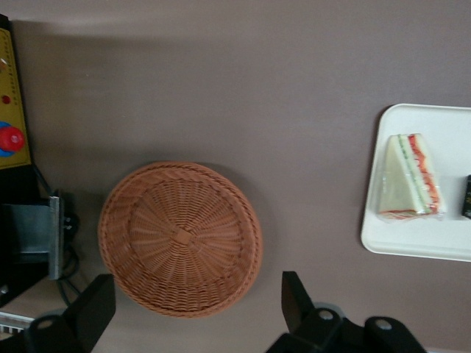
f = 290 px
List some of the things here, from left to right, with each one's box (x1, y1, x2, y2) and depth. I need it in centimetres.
brown wicker basket: [99, 162, 263, 318]; 54.4 cm
white tray: [361, 104, 471, 262]; 47.5 cm
wrapped sandwich: [379, 134, 445, 219]; 42.9 cm

